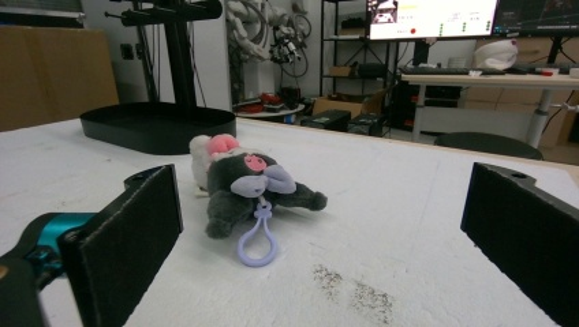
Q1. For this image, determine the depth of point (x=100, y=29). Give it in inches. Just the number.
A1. 65.1

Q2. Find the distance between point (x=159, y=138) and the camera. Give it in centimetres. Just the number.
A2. 38.3

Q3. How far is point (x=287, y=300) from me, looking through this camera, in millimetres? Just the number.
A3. 167

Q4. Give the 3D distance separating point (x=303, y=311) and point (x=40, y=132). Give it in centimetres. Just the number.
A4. 57.8

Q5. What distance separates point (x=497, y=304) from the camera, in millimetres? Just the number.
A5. 160

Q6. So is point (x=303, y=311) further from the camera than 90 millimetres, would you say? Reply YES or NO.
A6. YES

